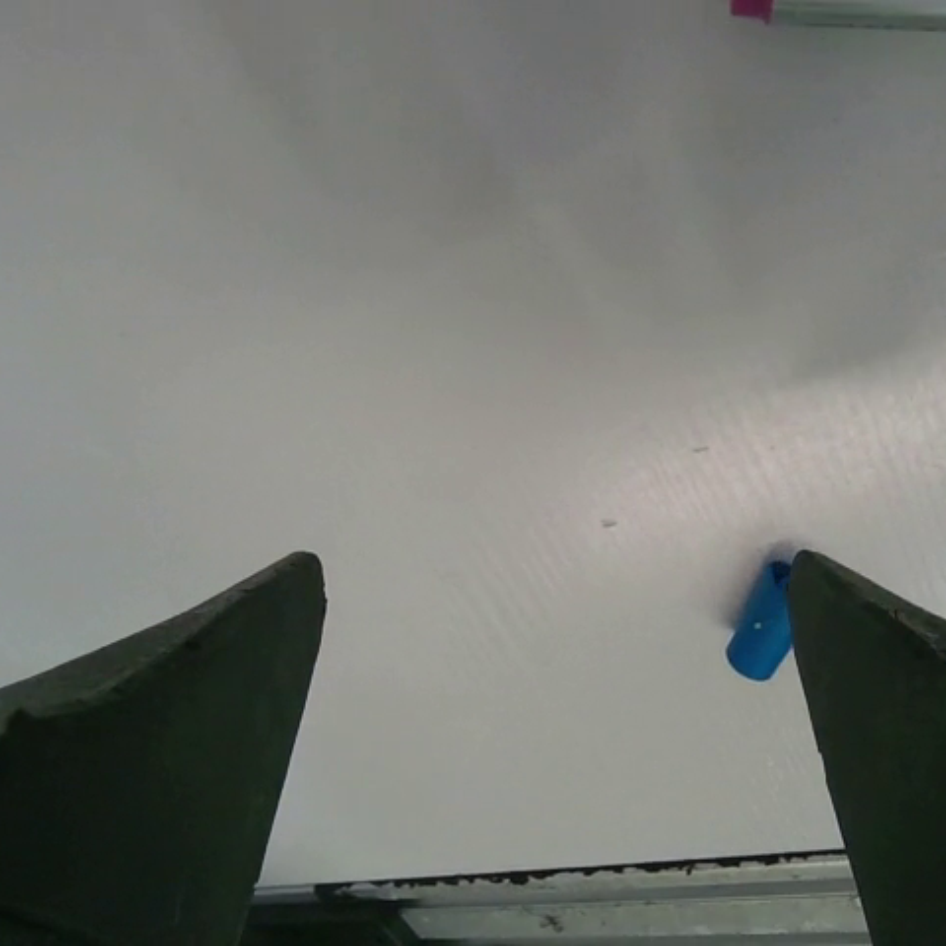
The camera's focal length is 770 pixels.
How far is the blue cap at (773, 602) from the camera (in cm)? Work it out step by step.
True span ≈ 3.6 cm
Edge pixels: (748, 679), (789, 556)
Span in pixels = sqrt((789 - 748)^2 + (679 - 556)^2) = 130 px
Distance from the camera = focal length * true span / span in pixels = 770 * 3.6 / 130 = 21.3 cm
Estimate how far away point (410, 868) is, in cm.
34.1
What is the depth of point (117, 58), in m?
0.189
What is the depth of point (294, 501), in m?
0.248
